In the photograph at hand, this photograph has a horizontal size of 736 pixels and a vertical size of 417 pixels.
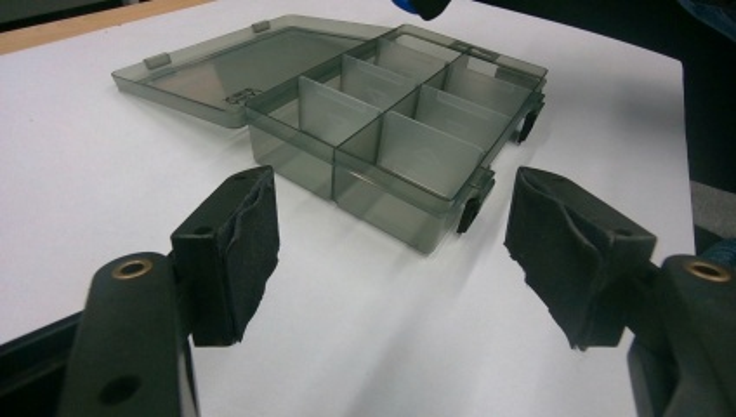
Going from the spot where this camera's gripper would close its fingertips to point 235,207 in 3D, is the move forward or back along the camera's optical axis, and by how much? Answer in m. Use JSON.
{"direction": "back", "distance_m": 0.030}

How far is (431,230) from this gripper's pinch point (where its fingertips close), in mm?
80

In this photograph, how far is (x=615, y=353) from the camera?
0.563 ft

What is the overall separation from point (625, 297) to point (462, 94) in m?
0.240

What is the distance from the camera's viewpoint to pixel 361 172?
186mm

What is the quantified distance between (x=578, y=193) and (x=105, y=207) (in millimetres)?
222

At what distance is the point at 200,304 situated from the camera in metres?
0.076

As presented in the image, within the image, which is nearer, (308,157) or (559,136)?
(308,157)

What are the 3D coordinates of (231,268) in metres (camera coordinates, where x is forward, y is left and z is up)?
(0.076, 0.028, -0.012)

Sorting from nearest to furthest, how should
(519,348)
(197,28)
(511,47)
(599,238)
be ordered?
(599,238), (519,348), (197,28), (511,47)

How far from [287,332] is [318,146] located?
0.092 metres

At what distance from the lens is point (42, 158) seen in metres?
0.222

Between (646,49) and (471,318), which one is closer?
(471,318)

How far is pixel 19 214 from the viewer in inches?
7.51

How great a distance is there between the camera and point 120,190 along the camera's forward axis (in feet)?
0.693

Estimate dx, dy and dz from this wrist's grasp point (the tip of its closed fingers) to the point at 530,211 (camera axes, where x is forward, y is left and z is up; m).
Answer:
(-0.019, -0.030, 0.001)

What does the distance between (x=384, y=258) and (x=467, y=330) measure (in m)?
0.054

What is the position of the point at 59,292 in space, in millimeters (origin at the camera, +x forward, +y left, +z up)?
(163, 134, -37)

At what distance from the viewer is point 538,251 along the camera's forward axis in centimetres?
9.0

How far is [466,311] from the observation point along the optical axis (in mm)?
180

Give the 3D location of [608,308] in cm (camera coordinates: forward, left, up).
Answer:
(7.5, -4.8, -2.0)

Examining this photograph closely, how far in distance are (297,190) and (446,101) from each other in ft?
0.372

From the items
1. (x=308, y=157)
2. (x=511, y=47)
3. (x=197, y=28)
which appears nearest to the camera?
(x=308, y=157)

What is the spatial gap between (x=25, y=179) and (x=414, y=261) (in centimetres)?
22.0

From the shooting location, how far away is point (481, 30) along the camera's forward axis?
485 mm

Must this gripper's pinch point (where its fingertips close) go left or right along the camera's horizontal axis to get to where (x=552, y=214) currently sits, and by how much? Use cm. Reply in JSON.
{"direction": "right", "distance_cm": 3.2}
